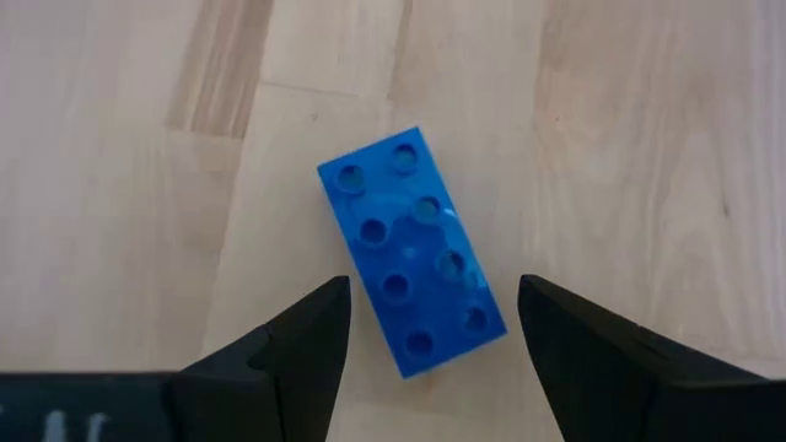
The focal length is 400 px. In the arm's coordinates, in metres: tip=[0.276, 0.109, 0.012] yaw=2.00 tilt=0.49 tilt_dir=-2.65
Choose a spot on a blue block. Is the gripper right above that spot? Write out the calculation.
Blue block: pixel (419, 268)
Where the gripper would land: (434, 291)
Offset right in the image ≈ -0.004 m
Offset up in the image ≈ 0.006 m
Image right, in the arm's axes = (cos(yaw), sin(yaw)) = (cos(2.00), sin(2.00)) = (-0.416, 0.909)
Image up, in the arm's axes = (-sin(yaw), cos(yaw)) = (-0.909, -0.416)
Move = offset right × image right + offset up × image up = -0.004 × (-0.416, 0.909) + 0.006 × (-0.909, -0.416) = (-0.004, -0.006) m
New position = tip + move = (0.276, 0.109) + (-0.004, -0.006) = (0.272, 0.103) m
Length of the move = √((-0.004)² + (-0.006)²) = 0.007 m
Lined up (within 0.02 m)? 0.007 < 0.02, so yes
